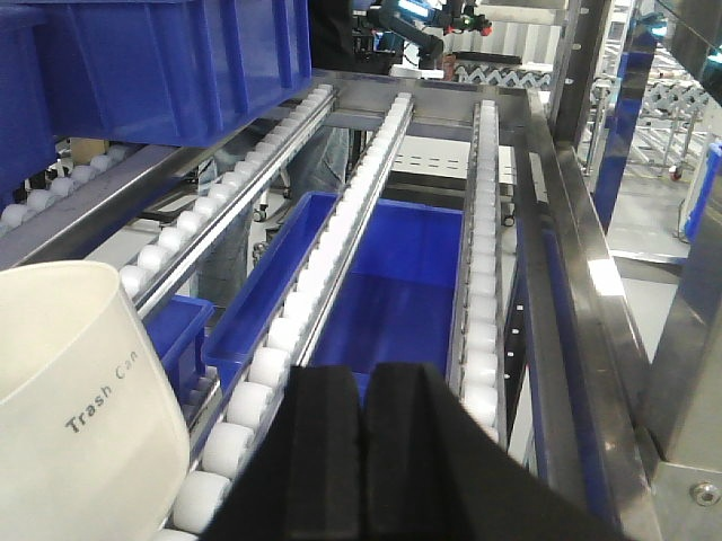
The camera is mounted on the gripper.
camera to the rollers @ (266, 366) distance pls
That's 0.386 m.

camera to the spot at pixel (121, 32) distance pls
That's 0.573 m.

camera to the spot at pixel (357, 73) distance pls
That's 0.970 m.

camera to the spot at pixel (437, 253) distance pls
That's 1.050 m.

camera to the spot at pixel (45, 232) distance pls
That's 0.458 m.

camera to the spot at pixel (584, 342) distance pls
That's 0.394 m.

